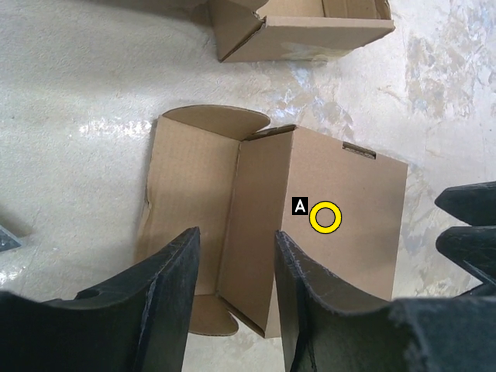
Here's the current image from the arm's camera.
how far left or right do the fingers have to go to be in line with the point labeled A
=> 4.9 centimetres to the right
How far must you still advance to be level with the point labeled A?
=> ~1.9 centimetres
